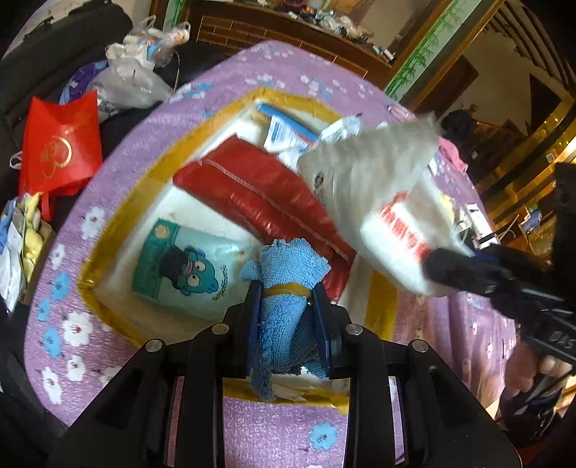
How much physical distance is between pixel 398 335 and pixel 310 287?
142 millimetres

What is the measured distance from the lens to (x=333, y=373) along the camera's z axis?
65mm

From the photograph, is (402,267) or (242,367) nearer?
(242,367)

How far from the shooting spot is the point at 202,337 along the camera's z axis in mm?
70

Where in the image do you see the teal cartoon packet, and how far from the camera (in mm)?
(180, 266), 124 mm

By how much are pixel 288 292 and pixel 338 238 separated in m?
0.081

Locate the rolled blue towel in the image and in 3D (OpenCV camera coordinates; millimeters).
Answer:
(284,274), at (0, 19, 107)

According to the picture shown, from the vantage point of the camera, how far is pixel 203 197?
161 millimetres

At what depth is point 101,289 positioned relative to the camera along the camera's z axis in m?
0.097

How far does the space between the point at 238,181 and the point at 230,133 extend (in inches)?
3.29

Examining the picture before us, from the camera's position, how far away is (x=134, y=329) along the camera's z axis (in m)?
0.095

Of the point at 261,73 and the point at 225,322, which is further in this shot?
the point at 261,73

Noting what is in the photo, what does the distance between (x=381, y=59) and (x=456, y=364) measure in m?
1.317

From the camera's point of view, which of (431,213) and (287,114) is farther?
(287,114)

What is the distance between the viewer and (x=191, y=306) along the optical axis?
11.7 centimetres

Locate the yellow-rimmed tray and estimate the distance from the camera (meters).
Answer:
[142,200], 0.125 meters

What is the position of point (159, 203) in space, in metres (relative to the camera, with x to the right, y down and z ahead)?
(-0.098, -0.025, 0.152)

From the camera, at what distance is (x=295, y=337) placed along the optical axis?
9.2cm

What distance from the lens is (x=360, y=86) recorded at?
50.7 centimetres

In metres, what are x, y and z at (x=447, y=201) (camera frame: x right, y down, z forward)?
(0.259, -0.054, 0.284)
